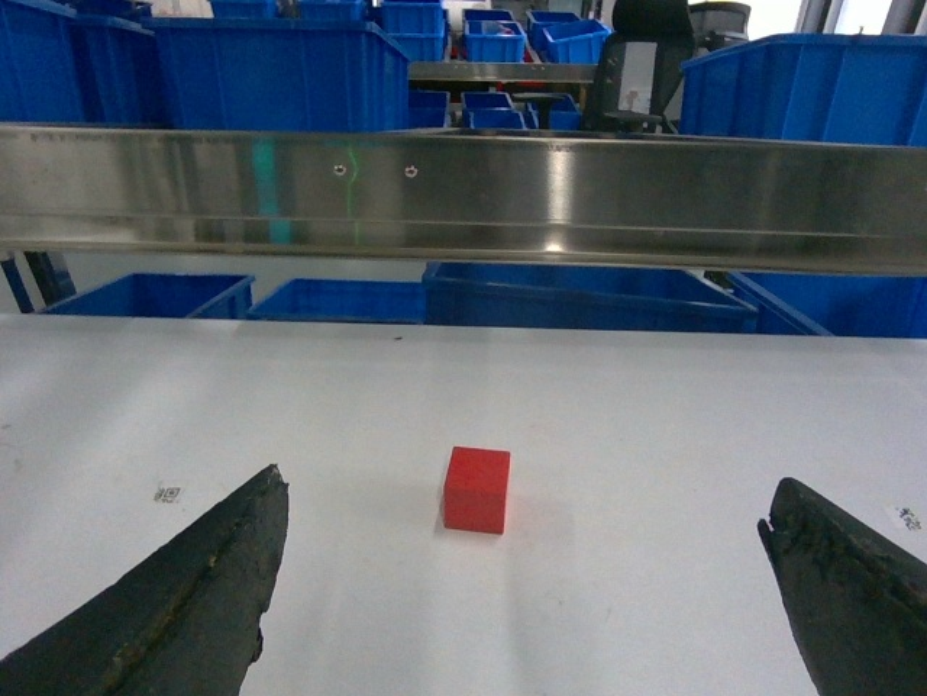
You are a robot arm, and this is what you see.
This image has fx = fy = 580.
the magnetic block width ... 3.7 cm.
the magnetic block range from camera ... 32.4 cm.
